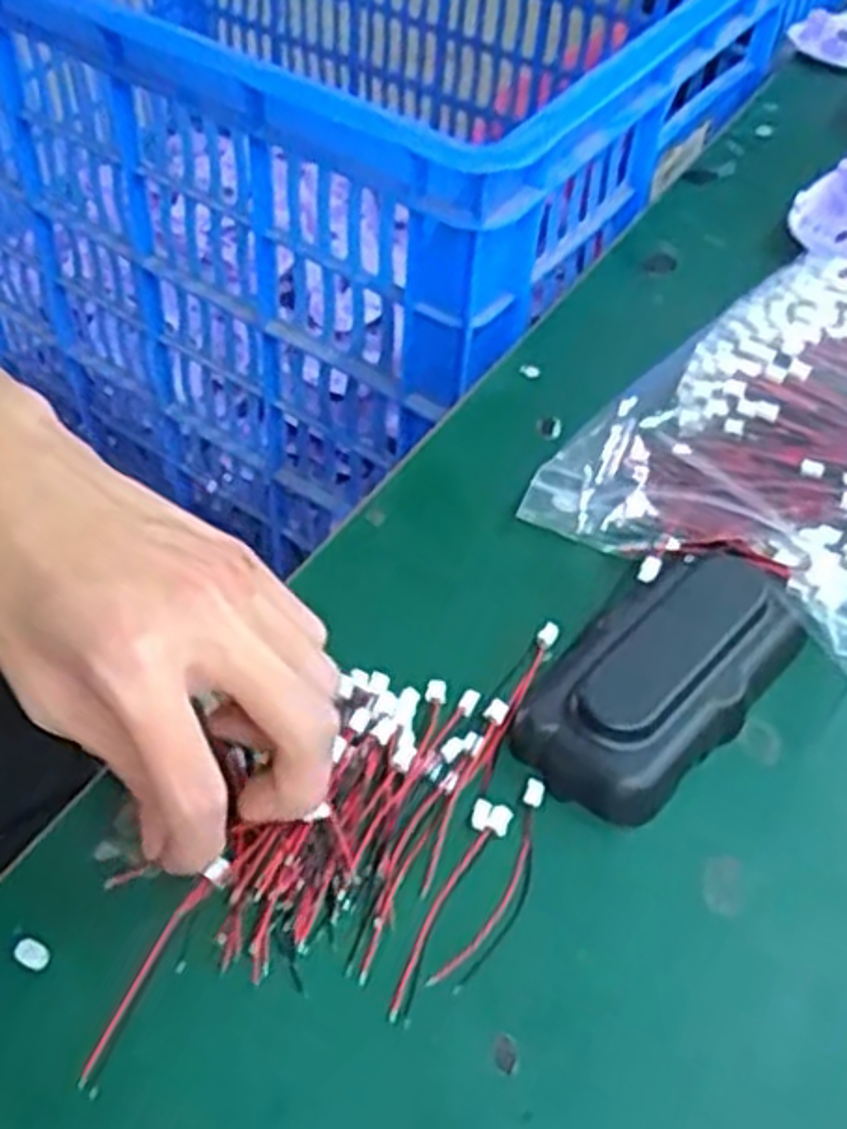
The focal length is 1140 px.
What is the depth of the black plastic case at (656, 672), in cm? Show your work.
Edge pixels: (761, 567), (552, 799)
True size ≈ 10.0 cm
Apparent size = sqrt((761 - 552)^2 + (799 - 567)^2) = 312 px
Depth = focal length * true size / apparent size = 1140 * 10.0 / 312 = 36.5 cm
